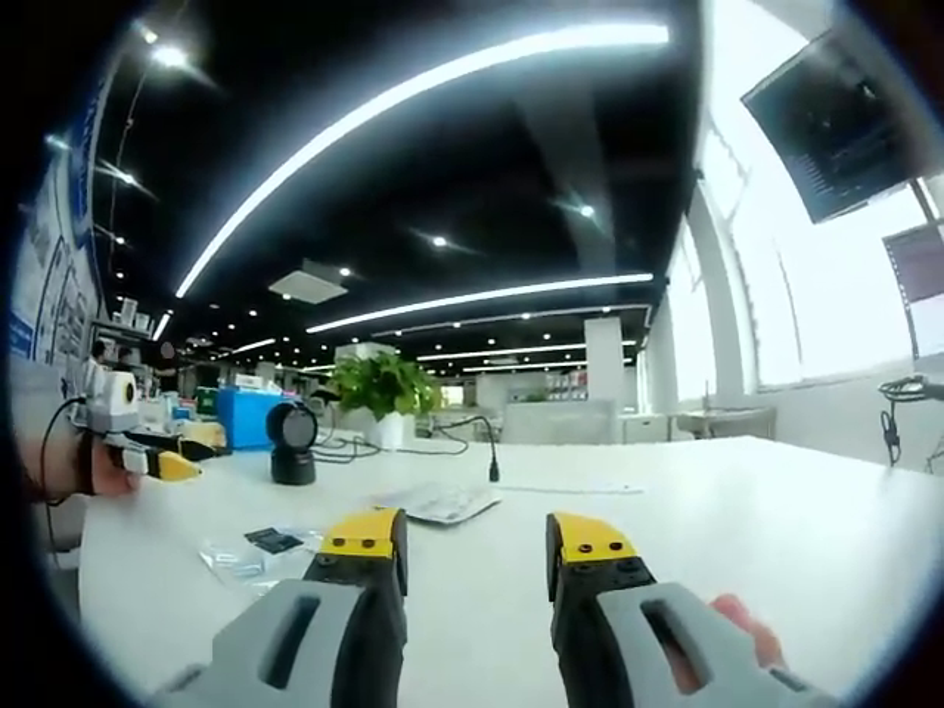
<question>so where's the plant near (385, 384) relative to the camera? x, y, z please, in cm, axes x right, y down, z forward.</question>
<answer>(-31.8, 5.8, 91.7)</answer>
